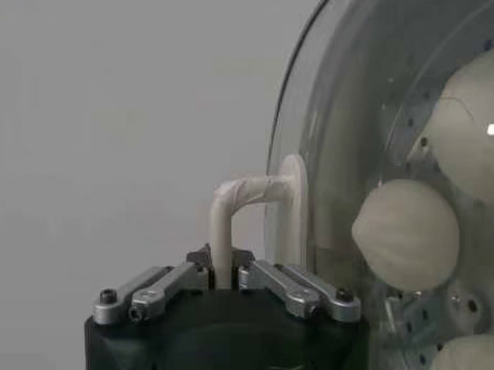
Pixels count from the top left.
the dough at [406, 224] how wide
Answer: Approximately 5.8cm.
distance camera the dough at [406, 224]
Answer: 22.0cm from the camera.
